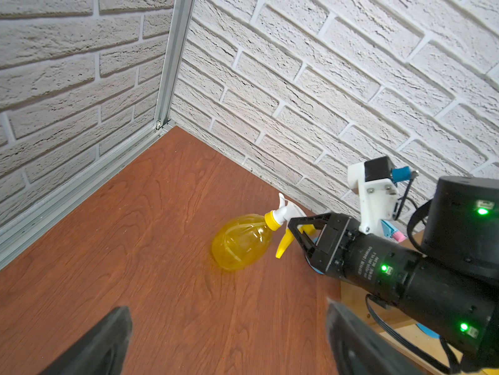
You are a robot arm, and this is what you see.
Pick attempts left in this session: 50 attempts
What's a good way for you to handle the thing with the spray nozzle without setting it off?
Grip its body, avoiding the trigger.
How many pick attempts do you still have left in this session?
I have 50 pick attempts left in this session.
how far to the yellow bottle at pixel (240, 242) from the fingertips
Approx. 28.4 centimetres
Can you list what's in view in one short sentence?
I can see a yellow spray bottle, a black robot arm with a gripper, a brown wood-look surface, white brick-patterned walls and part of a cardboard box.
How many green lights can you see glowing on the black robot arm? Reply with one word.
Three
